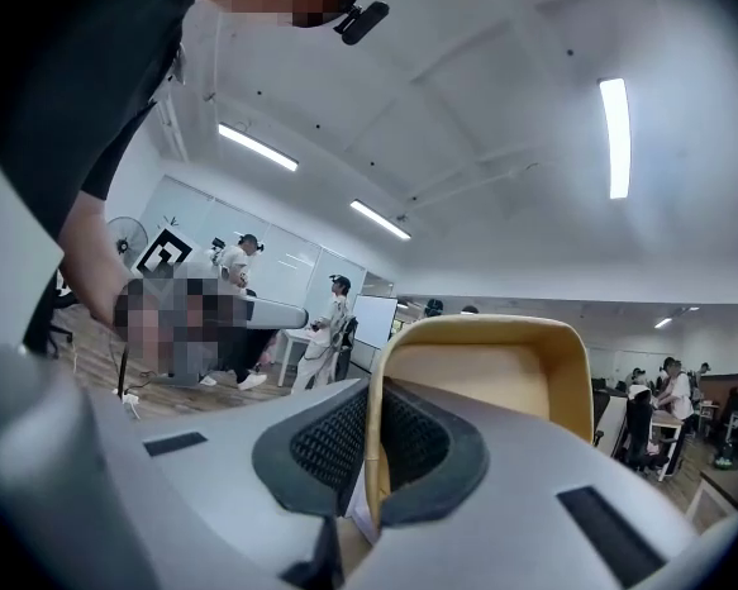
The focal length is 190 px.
**Question:** In terms of depth, which comes first from the camera: the spot at 443,301 or the spot at 386,117?
**Answer:** The spot at 386,117.

**Question:** How far from the spot at 319,118 is the spot at 406,195? (in m)
**Answer:** Approx. 1.97 metres.

**Question:** Depth of the spot at 319,118 from the viewer? (in m)
**Answer:** Approx. 2.18 metres.

**Question:** Measure the spot at 443,301 to the spot at 386,117, straight line. (in m)
**Answer:** Approx. 3.44 metres.

**Question:** What's the depth of the spot at 309,158 in this frame? (in m)
**Answer:** Approx. 2.97 metres.

